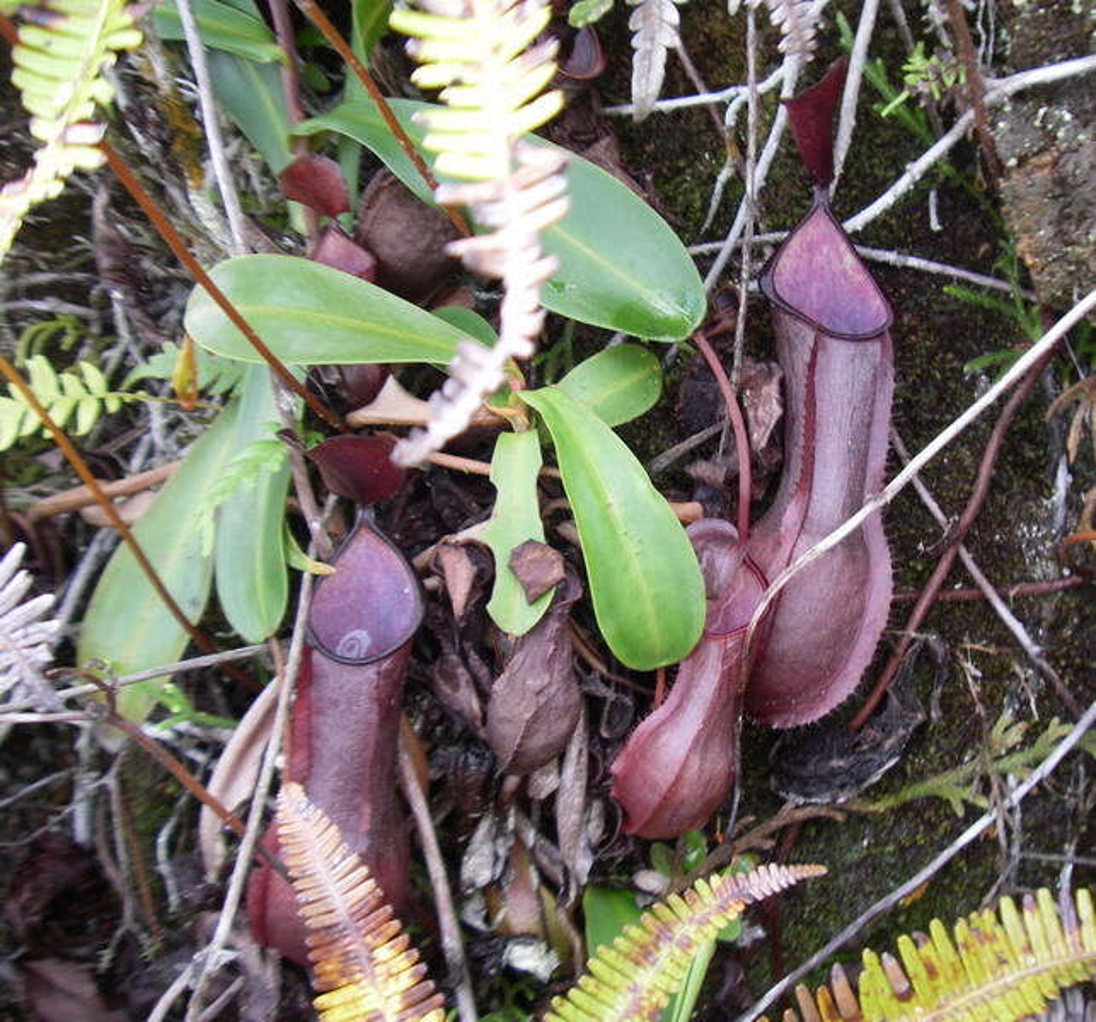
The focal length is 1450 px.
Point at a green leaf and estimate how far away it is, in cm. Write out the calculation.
Position in the image: (585, 242)
Edge pixels: (340, 106), (704, 310)
Span in pixels = √((704 − 340)² + (310 − 106)²) = 417 px
Real span ≈ 11.0 cm
Depth = focal length × real span ÷ span in pixels = 1450 × 11.0 ÷ 417 = 38.2 cm
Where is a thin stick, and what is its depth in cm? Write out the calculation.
Position in the image: (258, 796)
Edge pixels: (193, 1021), (312, 551)
Span in pixels = √((312 − 193)² + (1021 − 551)²) = 485 px
Real span ≈ 12.1 cm
Depth = focal length × real span ÷ span in pixels = 1450 × 12.1 ÷ 485 = 36.2 cm
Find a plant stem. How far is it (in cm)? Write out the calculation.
Position in the image: (212, 288)
Edge pixels: (99, 145), (341, 431)
Span in pixels = √((341 − 99)² + (431 − 145)²) = 375 px
Real span ≈ 8.8 cm
Depth = focal length × real span ÷ span in pixels = 1450 × 8.8 ÷ 375 = 34.0 cm
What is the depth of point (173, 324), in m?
0.41
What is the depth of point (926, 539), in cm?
40.3
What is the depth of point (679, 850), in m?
0.38
